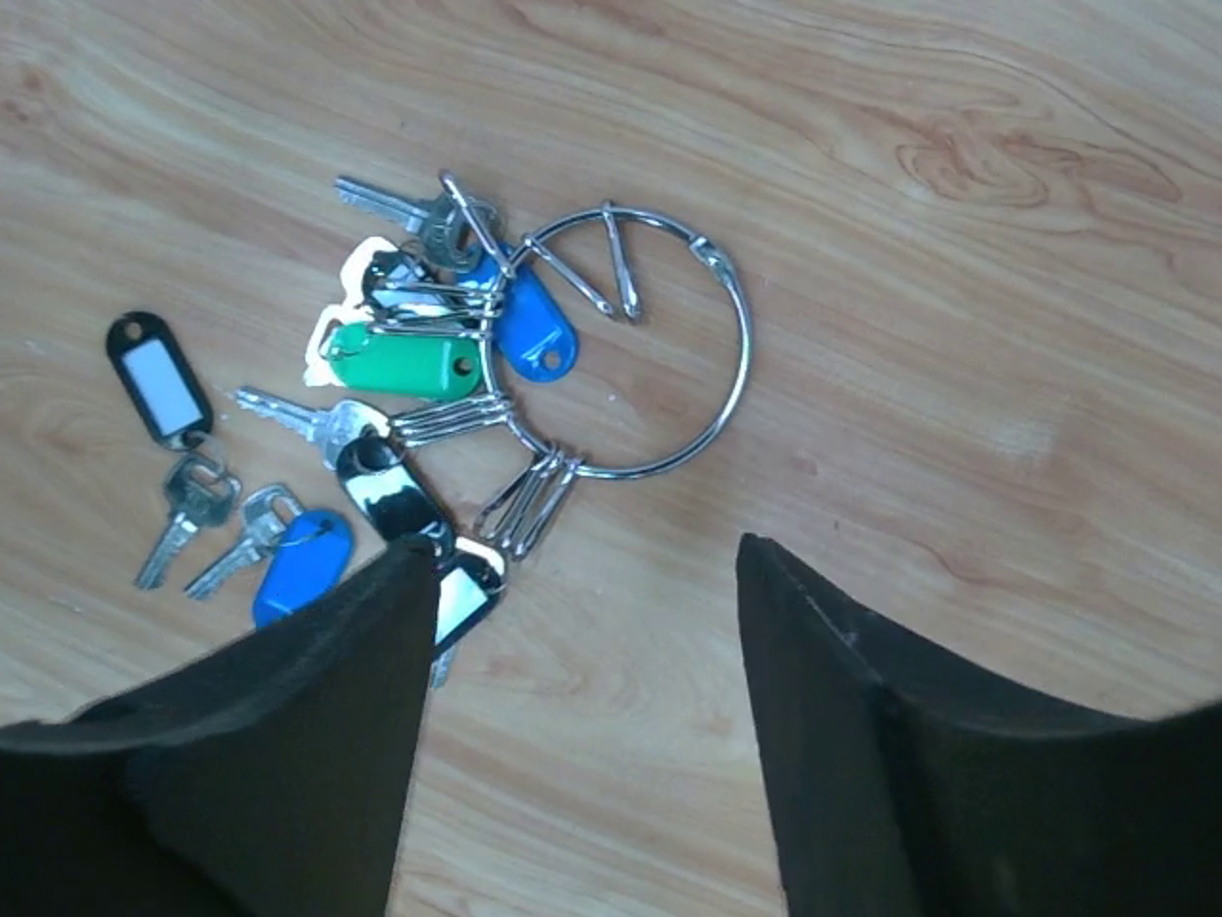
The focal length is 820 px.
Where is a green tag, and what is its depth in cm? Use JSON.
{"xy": [428, 367], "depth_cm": 25.5}
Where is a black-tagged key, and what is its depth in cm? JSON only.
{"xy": [142, 344], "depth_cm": 26.5}
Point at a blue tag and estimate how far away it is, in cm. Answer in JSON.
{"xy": [535, 335], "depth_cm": 25.5}
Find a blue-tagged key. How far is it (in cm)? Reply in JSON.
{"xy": [316, 545], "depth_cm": 26.7}
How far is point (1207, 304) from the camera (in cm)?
24.2
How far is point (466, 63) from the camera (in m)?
0.250
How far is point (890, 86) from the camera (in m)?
0.242
